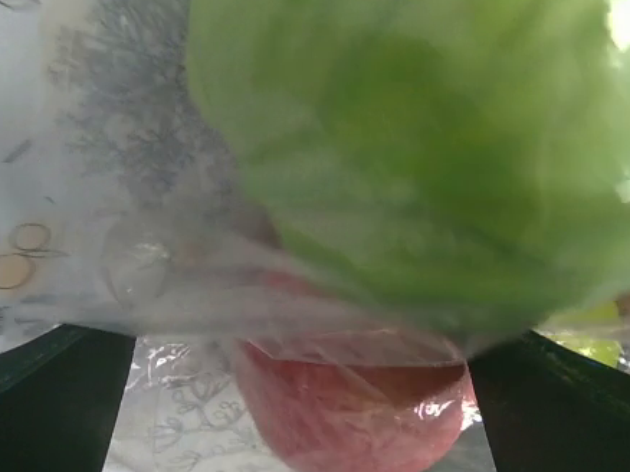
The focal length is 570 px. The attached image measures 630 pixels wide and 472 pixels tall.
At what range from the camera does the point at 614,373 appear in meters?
0.097

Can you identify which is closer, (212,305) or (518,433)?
(518,433)

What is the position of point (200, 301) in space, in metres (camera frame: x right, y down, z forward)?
(-0.033, 0.019, 0.162)

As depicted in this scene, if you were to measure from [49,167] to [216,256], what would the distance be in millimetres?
50

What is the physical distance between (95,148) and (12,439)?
0.235ft

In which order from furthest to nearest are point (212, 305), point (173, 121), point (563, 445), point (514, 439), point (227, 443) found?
point (227, 443) > point (212, 305) > point (173, 121) > point (514, 439) > point (563, 445)

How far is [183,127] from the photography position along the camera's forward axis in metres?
0.143

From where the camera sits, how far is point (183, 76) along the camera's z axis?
0.449ft

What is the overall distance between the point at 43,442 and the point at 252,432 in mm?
140

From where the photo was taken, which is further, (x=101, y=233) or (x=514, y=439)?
(x=101, y=233)

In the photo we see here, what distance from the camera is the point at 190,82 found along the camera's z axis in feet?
0.445

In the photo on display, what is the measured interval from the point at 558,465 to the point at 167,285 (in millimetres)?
111

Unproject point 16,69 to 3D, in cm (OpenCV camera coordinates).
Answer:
(-6.3, -3.5, 11.7)

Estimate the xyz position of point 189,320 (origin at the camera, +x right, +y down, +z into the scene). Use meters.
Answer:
(-0.037, 0.025, 0.166)

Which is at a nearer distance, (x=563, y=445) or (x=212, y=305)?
(x=563, y=445)

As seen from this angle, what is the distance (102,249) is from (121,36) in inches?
2.20

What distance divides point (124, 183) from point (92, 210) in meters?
0.011

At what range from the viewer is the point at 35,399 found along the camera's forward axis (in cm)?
9.4

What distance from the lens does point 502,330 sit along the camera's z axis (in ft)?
0.394

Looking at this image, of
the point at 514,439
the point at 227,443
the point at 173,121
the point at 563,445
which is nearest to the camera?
the point at 563,445

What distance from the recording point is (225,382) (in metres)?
0.203

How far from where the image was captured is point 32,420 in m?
0.093

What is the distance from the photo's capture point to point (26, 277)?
0.143 meters
